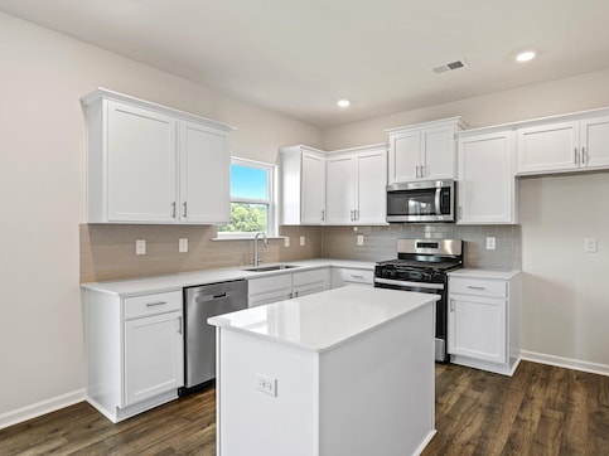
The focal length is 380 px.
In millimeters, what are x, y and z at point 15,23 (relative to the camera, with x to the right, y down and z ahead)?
(-1934, -1376, 2633)

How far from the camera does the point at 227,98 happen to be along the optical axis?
13.4 ft

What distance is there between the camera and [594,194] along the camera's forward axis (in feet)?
10.9

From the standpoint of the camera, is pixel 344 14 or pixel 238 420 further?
pixel 344 14

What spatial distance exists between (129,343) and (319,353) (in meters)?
1.78

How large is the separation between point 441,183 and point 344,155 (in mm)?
1348

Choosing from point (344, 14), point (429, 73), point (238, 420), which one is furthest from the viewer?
point (429, 73)

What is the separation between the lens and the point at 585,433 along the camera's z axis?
234 centimetres

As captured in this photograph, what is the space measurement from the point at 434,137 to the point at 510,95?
33.8 inches

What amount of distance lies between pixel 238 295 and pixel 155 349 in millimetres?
811

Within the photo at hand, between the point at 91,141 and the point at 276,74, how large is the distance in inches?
65.6

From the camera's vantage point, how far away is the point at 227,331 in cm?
179

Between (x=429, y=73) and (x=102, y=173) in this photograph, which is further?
(x=429, y=73)

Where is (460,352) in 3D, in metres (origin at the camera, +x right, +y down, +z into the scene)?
(1.48, 1.18, 3.53)

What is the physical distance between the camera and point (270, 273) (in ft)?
12.0

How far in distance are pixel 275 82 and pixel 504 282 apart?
2.83 metres

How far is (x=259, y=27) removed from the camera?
2.69 metres

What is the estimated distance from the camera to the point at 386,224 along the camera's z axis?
4617 mm

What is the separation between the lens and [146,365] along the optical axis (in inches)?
108

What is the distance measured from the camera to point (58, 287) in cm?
283

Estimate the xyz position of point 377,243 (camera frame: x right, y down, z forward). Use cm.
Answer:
(95, 20, 483)

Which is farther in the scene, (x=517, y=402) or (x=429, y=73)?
(x=429, y=73)

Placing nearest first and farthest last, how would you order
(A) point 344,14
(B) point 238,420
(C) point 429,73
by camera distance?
(B) point 238,420 → (A) point 344,14 → (C) point 429,73
